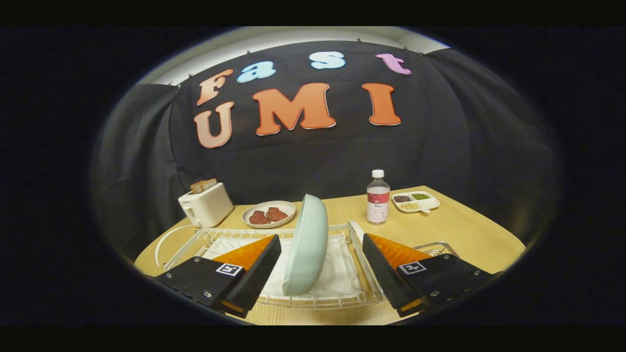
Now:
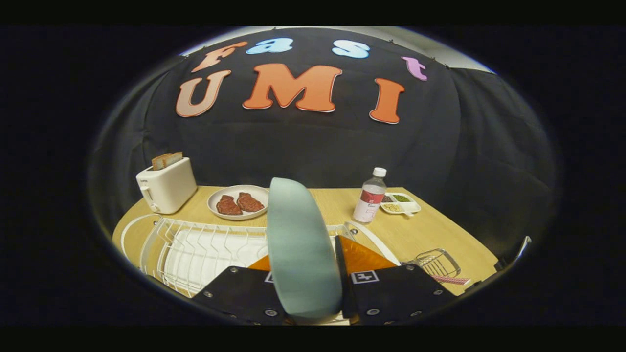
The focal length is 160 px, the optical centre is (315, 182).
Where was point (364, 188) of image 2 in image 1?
[368, 191]
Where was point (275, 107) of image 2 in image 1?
[284, 131]
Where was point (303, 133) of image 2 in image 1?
[315, 149]
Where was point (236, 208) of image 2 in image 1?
[266, 219]
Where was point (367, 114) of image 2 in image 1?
[367, 121]
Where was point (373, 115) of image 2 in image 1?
[374, 121]
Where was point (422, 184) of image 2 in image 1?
[445, 179]
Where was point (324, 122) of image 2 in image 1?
[332, 137]
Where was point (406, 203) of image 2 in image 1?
[424, 200]
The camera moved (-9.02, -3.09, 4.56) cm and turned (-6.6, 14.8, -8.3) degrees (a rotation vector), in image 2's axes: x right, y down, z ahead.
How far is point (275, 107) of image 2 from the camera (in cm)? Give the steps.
Match in image 1: (284, 131)
Lens distortion: too large to triangulate
Depth by eye ~ 49.0 cm
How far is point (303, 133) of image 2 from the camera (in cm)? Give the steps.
Match in image 1: (315, 149)
Lens distortion: too large to triangulate
Depth by eye ~ 55.0 cm
